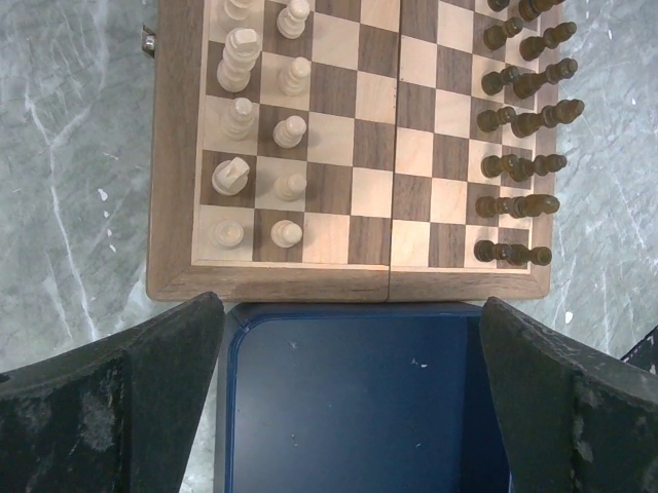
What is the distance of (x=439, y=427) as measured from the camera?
0.330 meters

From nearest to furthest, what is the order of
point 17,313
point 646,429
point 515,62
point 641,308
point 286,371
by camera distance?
point 646,429 < point 17,313 < point 286,371 < point 515,62 < point 641,308

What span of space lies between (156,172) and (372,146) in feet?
0.423

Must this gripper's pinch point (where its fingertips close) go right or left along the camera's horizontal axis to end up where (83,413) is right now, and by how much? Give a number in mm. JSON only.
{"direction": "left", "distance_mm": 50}

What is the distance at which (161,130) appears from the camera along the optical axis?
248 mm

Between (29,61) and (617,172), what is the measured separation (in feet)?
1.490

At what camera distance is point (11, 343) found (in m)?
0.249

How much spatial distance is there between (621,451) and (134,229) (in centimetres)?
26.0

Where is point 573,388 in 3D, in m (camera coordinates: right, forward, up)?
(0.045, 0.078, -0.026)

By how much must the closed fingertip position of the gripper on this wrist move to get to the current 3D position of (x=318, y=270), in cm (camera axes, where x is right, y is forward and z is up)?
(-1.3, 12.6, 0.4)

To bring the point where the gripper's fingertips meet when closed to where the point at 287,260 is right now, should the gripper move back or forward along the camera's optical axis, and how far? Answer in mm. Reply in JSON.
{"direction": "forward", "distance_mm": 120}

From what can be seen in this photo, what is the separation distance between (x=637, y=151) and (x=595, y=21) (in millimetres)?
128

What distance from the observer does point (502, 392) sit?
12.0cm

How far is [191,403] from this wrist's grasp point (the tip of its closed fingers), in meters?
0.056

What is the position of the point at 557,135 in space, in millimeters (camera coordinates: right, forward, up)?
(199, 369, 97)

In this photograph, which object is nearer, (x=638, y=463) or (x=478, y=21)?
(x=638, y=463)

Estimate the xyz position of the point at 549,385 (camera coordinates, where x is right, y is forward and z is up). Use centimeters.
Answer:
(4.6, 8.9, -2.9)

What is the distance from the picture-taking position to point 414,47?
11.58 inches

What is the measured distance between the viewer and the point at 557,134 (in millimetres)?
369

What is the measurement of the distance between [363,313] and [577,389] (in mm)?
177

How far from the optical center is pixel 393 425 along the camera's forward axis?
319 mm

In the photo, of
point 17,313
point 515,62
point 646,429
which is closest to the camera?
point 646,429

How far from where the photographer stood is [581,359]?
86 mm

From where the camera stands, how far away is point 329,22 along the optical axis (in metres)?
0.275

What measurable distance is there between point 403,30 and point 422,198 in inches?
4.43

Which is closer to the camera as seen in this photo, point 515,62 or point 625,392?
point 625,392

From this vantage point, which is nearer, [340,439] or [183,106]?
[183,106]
